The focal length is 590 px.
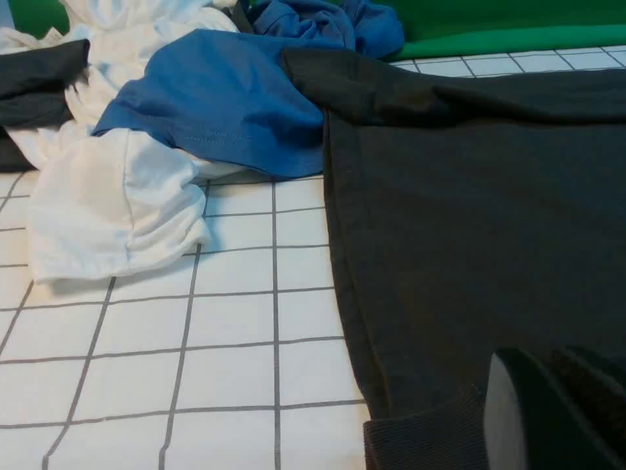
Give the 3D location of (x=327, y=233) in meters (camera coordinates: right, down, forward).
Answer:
(0.009, -0.001, 0.377)

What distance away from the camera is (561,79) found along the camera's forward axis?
52.3 centimetres

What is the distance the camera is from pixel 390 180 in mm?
414

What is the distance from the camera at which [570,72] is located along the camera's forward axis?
1.757 feet

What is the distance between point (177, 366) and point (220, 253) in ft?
0.29

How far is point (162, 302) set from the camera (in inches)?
13.14

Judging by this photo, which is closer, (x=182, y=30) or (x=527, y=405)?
(x=527, y=405)

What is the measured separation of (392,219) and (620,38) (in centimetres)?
39.5

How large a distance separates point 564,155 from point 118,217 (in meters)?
0.32

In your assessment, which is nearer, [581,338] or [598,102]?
[581,338]

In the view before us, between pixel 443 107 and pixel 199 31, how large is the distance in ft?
0.66

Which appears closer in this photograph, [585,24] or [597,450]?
[597,450]

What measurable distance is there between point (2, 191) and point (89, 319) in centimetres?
16.6

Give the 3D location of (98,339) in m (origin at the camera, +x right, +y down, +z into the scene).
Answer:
(-0.115, 0.056, 0.315)

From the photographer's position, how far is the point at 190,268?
0.36 meters

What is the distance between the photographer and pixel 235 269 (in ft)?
1.16

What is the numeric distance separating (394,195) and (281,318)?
0.13 meters

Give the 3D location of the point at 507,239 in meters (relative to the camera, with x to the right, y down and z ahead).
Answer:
(0.119, 0.003, 0.361)

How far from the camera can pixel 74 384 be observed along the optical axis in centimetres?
29.1

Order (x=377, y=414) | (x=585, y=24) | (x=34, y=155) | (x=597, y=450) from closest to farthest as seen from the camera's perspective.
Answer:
(x=597, y=450)
(x=377, y=414)
(x=34, y=155)
(x=585, y=24)

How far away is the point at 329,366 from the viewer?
29.2cm

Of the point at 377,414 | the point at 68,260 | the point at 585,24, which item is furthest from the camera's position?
the point at 585,24

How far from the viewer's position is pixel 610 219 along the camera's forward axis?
0.37 meters
